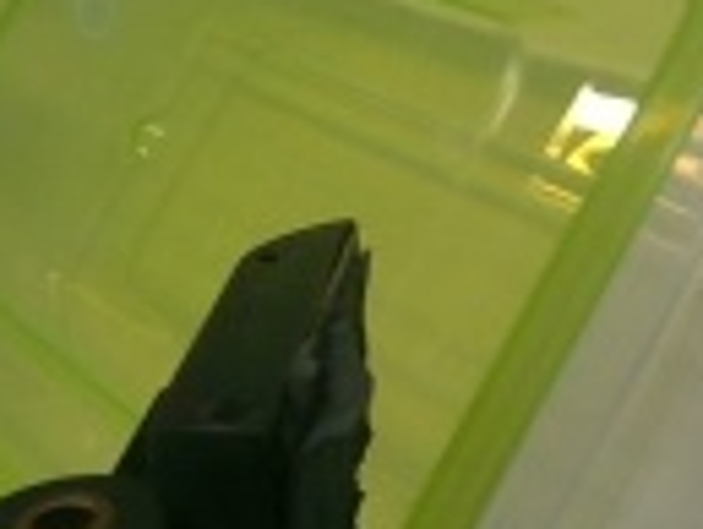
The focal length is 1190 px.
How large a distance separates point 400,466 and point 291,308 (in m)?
0.087

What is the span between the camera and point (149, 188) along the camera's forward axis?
22.4 cm

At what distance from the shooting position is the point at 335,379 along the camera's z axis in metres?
0.091

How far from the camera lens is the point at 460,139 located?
0.614ft

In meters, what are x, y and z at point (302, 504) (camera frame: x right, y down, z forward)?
(-0.003, 0.016, 0.079)

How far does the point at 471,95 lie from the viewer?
18.9cm

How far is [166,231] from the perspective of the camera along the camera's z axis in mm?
219

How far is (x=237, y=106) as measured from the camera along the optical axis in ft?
0.715

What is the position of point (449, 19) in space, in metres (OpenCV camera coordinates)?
(0.017, -0.041, 0.197)

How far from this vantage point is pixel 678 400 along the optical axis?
0.505 ft

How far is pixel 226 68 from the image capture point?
222 mm

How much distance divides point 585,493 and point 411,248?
49 mm

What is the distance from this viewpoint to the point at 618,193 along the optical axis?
0.115m

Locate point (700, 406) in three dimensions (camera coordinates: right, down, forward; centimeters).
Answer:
(4.6, 1.9, 15.2)

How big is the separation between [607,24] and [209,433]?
4.89 inches
